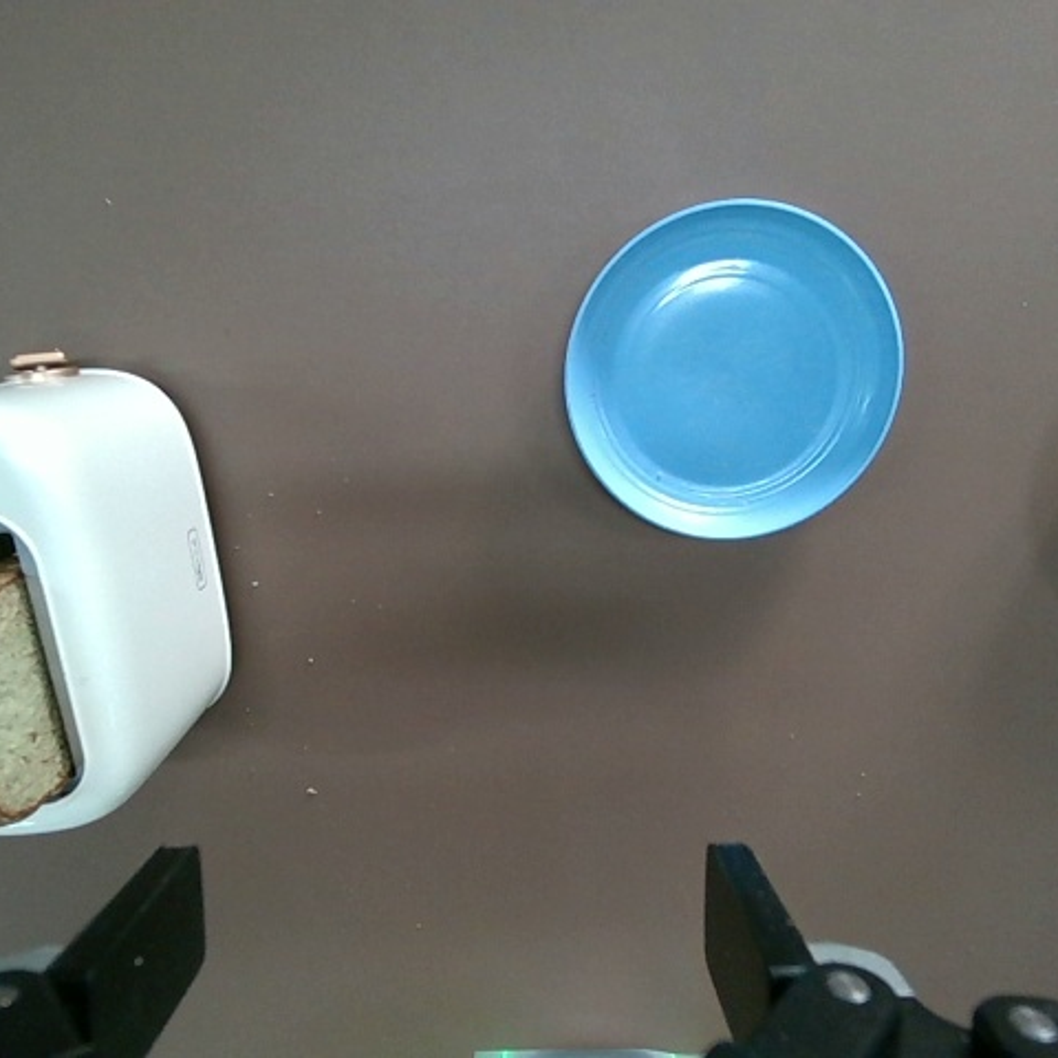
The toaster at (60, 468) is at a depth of 39.6 centimetres.
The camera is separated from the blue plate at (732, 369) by 52.0 centimetres.
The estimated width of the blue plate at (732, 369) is 19.8 centimetres.
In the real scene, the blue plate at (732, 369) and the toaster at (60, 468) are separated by 37.4 centimetres, point to point.
